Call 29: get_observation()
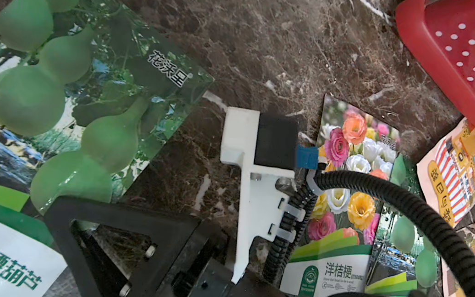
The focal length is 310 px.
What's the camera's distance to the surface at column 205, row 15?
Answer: Approx. 24.4cm
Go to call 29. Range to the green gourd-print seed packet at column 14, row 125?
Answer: Approx. 19.8cm
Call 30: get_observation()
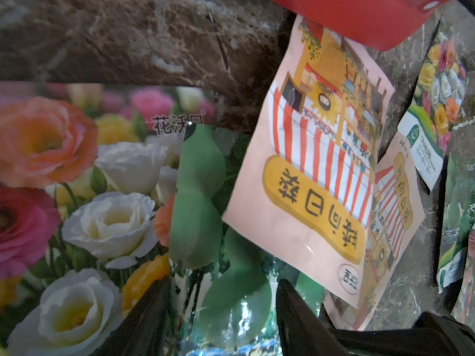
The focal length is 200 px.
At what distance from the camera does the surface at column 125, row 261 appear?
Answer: Approx. 8.6cm
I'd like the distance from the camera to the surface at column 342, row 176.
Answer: Approx. 12.4cm
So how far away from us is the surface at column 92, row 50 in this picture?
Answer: Approx. 7.6cm
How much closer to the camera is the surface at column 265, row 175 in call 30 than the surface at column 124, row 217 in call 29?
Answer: 8.8cm
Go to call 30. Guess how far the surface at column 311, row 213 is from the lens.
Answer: Approx. 10.4cm
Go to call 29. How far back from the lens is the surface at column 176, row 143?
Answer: Approx. 23.7cm
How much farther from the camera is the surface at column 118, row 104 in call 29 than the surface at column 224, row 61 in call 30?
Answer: 10.4cm
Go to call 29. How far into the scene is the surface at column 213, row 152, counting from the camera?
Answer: Approx. 24.8cm
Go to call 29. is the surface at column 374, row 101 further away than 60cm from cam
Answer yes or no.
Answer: No
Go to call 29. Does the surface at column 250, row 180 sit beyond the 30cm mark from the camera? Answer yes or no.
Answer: No
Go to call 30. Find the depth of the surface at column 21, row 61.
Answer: Approx. 6.5cm
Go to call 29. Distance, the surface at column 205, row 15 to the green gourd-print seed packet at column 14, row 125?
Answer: Approx. 14.0cm
